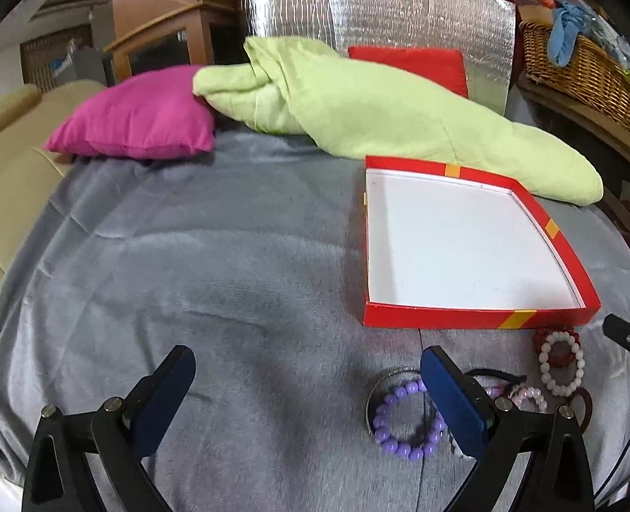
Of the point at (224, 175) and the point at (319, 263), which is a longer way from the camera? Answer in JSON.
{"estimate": "point at (224, 175)"}
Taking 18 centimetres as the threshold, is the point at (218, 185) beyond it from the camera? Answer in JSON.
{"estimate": true}
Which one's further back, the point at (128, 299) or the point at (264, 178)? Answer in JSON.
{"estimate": "point at (264, 178)"}
